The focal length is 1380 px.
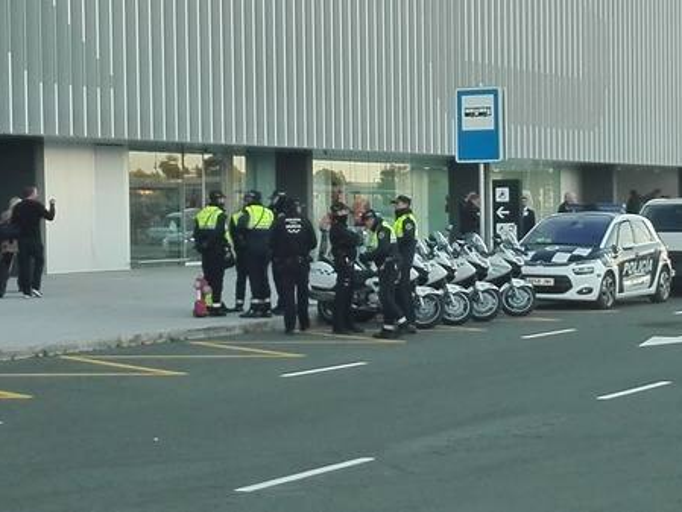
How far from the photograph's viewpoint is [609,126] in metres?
43.1

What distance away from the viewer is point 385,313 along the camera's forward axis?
17.0m

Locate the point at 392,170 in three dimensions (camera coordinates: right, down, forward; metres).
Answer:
(1.42, -2.33, 37.94)

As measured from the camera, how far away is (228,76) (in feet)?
97.0

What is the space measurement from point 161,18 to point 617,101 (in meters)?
19.6

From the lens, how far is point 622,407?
11.2 metres

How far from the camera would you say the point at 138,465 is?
8.91 metres

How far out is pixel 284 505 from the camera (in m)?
7.68

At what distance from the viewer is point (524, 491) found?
7.99 metres

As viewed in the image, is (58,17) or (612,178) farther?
(612,178)

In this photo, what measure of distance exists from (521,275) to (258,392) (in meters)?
9.16

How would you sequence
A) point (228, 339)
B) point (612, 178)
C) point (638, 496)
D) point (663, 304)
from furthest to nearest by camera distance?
1. point (612, 178)
2. point (663, 304)
3. point (228, 339)
4. point (638, 496)

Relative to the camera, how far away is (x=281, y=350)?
15.9 metres

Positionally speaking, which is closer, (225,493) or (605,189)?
(225,493)

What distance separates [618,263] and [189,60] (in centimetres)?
1107

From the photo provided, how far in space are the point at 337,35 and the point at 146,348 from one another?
17.5 m

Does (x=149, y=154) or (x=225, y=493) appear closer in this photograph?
(x=225, y=493)

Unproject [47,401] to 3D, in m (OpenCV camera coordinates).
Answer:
(-2.51, 1.25, 11.92)

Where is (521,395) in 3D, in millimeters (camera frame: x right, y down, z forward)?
(1575, 1218, 12032)

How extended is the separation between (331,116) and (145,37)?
6.15 metres

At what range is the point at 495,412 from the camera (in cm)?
1106

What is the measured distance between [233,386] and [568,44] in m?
30.2

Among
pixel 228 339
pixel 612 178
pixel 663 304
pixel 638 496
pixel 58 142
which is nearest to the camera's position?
pixel 638 496
